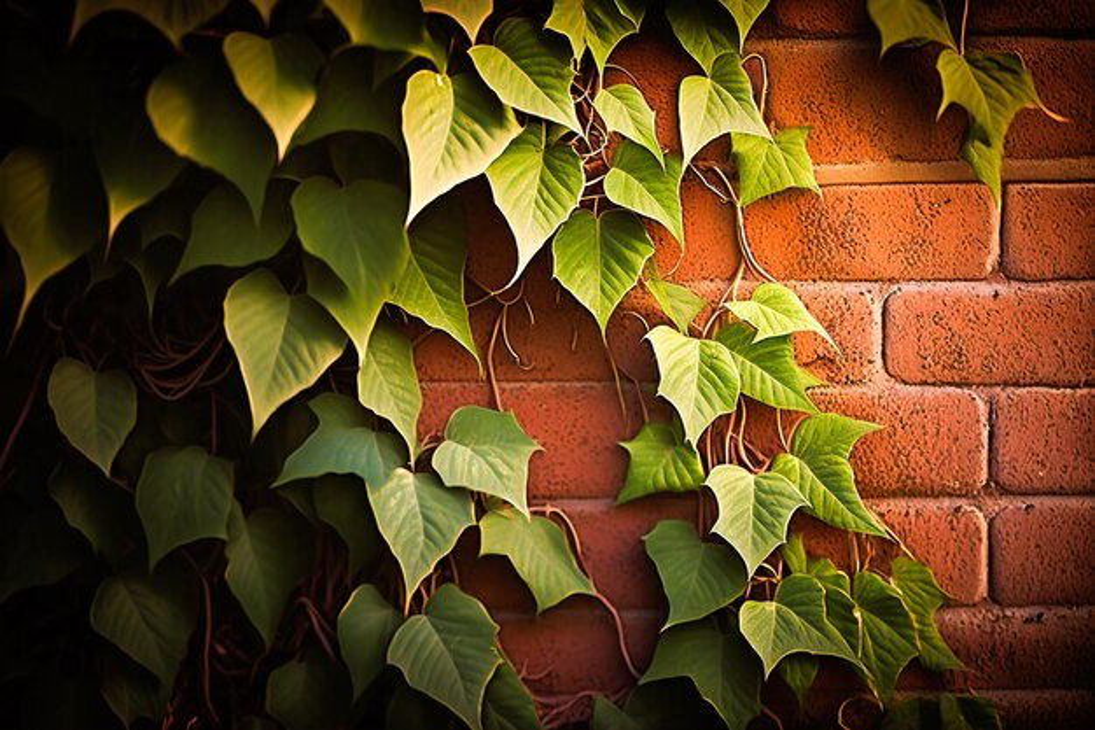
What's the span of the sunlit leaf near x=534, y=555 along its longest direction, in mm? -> 92 mm.
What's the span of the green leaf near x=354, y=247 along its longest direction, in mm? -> 113 mm.
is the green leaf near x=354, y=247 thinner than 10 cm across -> Yes.
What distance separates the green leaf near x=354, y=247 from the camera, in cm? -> 97.2 cm.
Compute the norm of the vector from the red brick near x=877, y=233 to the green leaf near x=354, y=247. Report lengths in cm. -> 36.7 cm.
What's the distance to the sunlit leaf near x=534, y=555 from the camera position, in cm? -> 102.2 cm.
